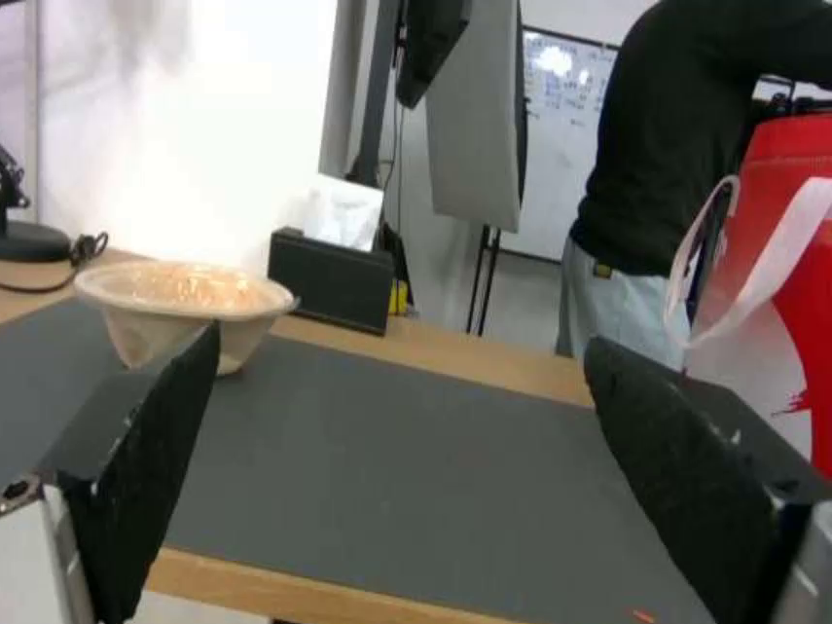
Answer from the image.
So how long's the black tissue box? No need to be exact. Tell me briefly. Approximately 193 mm.
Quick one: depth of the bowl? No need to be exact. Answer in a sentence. The bowl sits about 398 mm away.
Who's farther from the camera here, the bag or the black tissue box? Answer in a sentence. That's the black tissue box.
